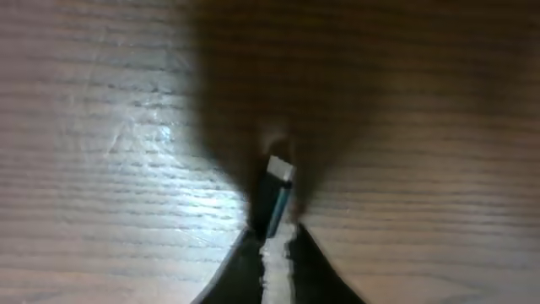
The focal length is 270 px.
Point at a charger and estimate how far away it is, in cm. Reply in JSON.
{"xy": [278, 198], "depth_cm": 9.1}
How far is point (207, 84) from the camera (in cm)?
7.9
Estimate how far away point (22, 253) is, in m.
0.104
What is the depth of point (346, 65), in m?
0.079
